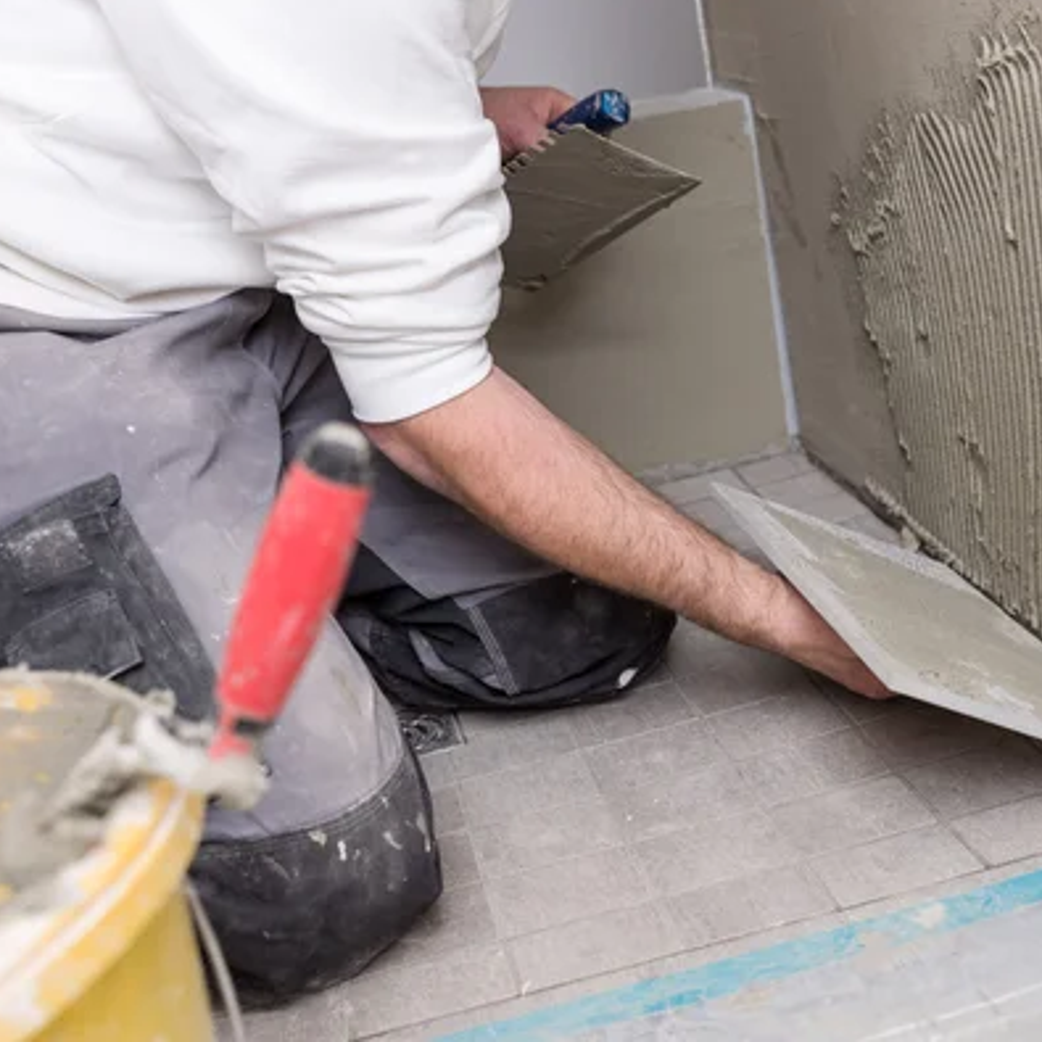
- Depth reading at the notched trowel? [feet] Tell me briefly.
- The depth is 6.5 feet.
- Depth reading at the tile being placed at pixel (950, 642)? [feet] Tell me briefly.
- The depth is 5.8 feet.
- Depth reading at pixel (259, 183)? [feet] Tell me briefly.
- The depth is 5.1 feet.
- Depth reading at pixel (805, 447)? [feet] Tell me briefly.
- The depth is 8.1 feet.
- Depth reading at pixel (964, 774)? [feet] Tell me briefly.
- The depth is 5.7 feet.
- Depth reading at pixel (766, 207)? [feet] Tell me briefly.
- The depth is 7.9 feet.
